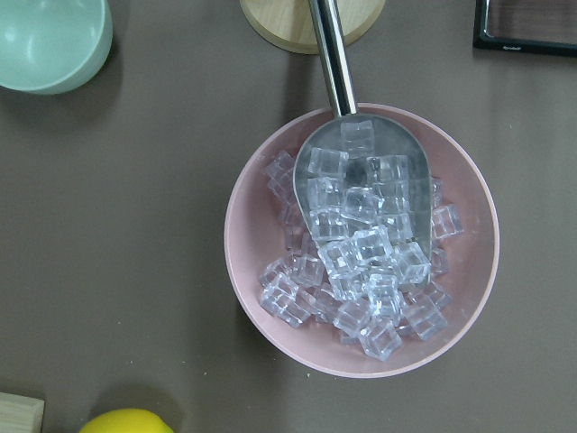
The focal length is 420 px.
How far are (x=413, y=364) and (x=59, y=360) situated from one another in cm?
33.5

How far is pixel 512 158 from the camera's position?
15.66 inches

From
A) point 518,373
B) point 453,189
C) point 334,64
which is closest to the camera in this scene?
point 334,64

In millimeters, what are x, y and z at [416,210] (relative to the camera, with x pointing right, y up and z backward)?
(95, 3, -310)

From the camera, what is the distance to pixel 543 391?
383 mm

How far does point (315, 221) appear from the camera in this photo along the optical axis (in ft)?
1.049

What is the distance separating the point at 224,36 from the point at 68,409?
401 mm

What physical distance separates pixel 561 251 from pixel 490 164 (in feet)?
0.339

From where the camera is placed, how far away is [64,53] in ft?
1.387

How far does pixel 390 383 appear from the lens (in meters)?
0.392

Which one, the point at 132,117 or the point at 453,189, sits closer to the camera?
the point at 453,189

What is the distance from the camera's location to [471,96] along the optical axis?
404 millimetres

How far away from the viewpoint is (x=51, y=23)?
423 millimetres

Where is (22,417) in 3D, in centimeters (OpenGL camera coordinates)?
(-25.1, -19.1, -39.0)

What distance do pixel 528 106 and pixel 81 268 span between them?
1.523 feet

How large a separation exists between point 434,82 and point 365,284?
22.1 cm

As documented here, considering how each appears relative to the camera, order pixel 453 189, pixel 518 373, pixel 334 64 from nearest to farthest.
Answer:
pixel 334 64 → pixel 453 189 → pixel 518 373

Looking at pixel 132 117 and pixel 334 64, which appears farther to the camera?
pixel 132 117

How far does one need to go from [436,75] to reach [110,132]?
32.9cm

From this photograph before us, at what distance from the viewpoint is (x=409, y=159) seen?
0.988ft

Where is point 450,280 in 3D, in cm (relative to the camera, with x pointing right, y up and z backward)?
(13.3, -5.5, -34.6)

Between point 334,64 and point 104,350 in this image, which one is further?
point 104,350

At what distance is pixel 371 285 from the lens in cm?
31.2
